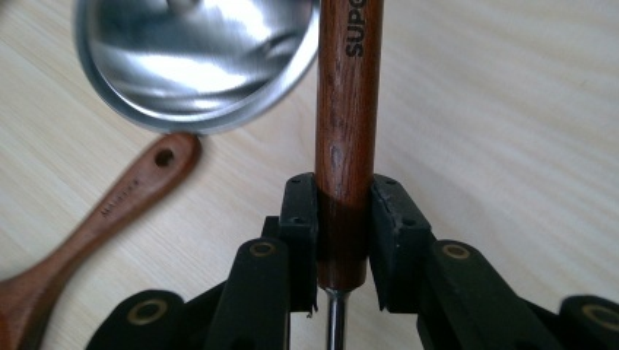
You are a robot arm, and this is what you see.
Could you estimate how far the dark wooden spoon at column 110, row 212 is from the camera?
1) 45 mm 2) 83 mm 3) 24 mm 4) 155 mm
4) 155 mm
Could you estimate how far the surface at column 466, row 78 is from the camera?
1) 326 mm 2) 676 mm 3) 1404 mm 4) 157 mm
4) 157 mm
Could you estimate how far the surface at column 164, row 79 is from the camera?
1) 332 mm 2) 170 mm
2) 170 mm
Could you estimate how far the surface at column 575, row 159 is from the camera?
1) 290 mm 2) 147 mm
2) 147 mm
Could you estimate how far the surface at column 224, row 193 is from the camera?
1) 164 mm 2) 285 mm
1) 164 mm
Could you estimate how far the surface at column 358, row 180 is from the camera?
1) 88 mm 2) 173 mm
1) 88 mm
